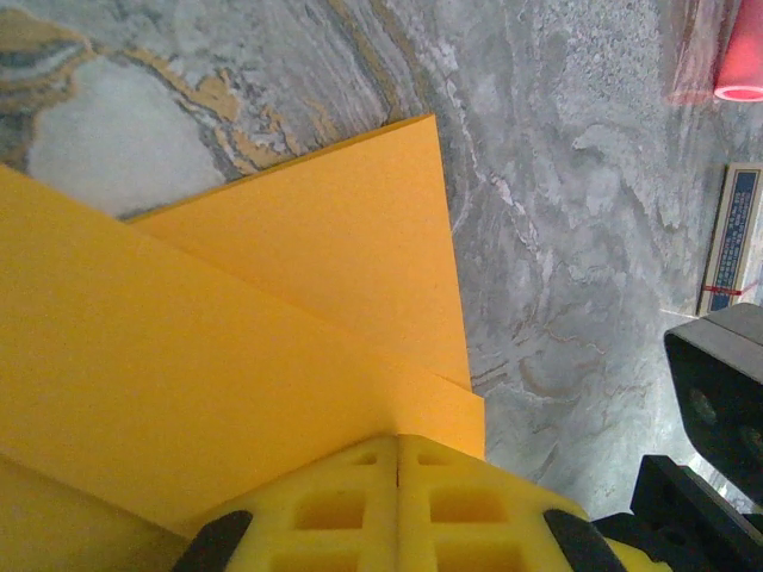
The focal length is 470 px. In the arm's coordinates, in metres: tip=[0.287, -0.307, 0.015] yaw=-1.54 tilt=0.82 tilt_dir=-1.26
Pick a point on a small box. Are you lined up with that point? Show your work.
Small box: pixel (734, 261)
Where the gripper would land if it went straight down: (392, 461)
Gap right in the image ~ 0.255 m
Gap up in the image ~ 0.006 m
Image right, in the arm's axes = (cos(yaw), sin(yaw)) = (cos(-1.54), sin(-1.54)) = (0.031, -1.000)
Image up, in the arm's axes = (-sin(yaw), cos(yaw)) = (1.000, 0.031)
Move = gap right * image right + gap up * image up = 0.255 * (0.031, -1.000) + 0.006 * (1.000, 0.031) = (0.014, -0.255) m
Target = tip + move = (0.287, -0.307) + (0.014, -0.255) = (0.301, -0.562) m
Distance to move = sqrt(0.014**2 + (-0.255)**2) = 0.255 m
Lined up (within 0.02 m)? 0.255 >= 0.02, so no
